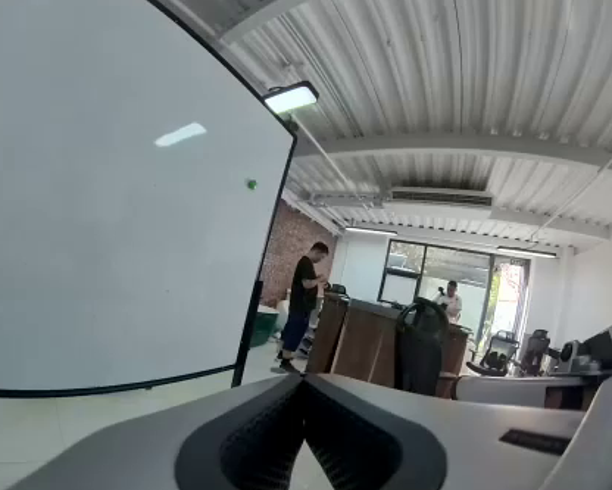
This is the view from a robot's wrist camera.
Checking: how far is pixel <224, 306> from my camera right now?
66.5 cm.
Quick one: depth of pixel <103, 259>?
36.8 cm.
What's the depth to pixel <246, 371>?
229.1 cm.
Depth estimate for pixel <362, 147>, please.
246.3 cm.
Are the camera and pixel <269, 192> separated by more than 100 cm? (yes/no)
No.
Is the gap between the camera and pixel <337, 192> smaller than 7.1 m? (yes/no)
Yes.
